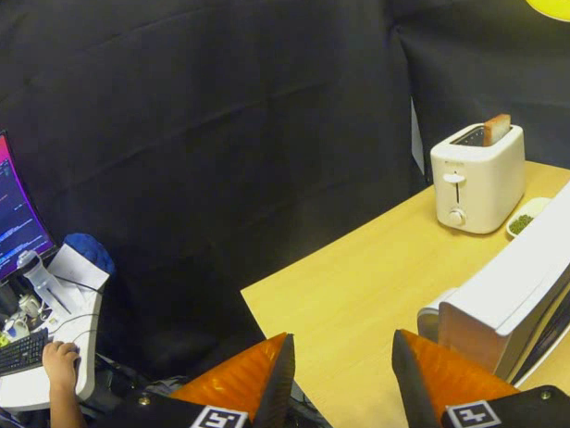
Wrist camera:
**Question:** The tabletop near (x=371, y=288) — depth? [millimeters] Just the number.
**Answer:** 408

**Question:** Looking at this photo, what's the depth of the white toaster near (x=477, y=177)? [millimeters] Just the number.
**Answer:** 382

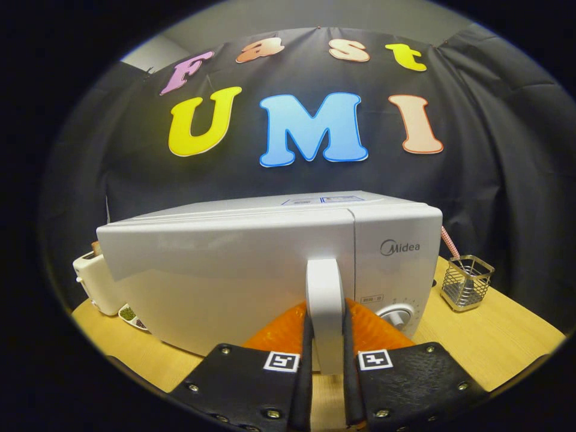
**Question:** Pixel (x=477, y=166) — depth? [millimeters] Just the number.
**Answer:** 426

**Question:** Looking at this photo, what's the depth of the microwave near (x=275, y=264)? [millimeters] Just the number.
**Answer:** 129

